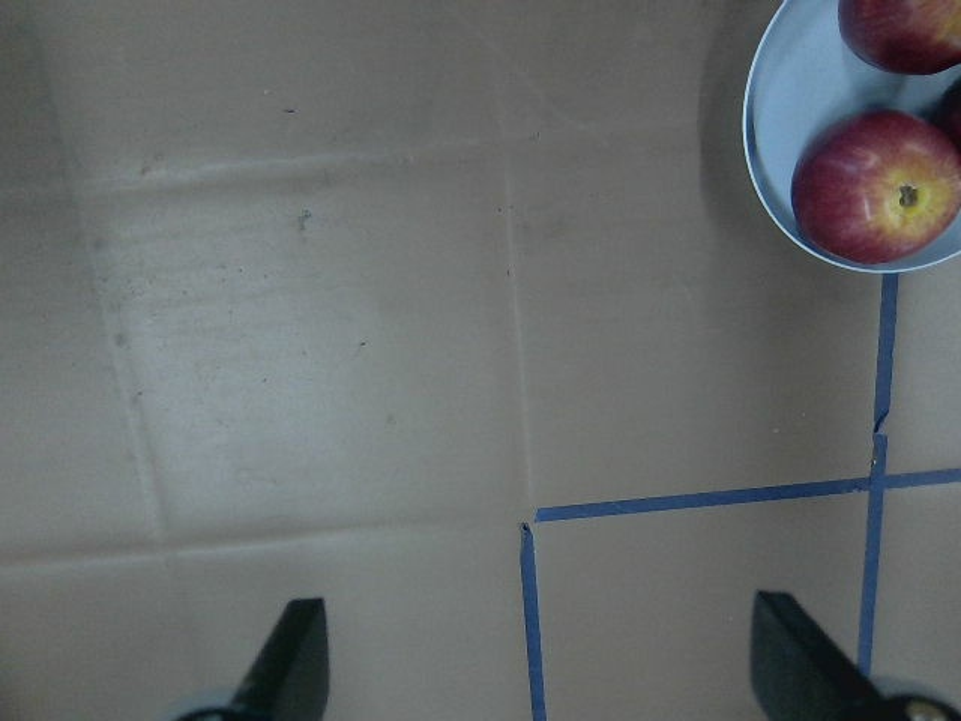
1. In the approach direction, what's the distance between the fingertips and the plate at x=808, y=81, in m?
about 0.250 m
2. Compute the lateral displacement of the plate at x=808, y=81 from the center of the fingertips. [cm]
right 17.1 cm
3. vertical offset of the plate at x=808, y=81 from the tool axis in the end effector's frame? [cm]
up 19.4 cm
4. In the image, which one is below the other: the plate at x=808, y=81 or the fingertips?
the fingertips
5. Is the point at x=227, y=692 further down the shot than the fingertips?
yes
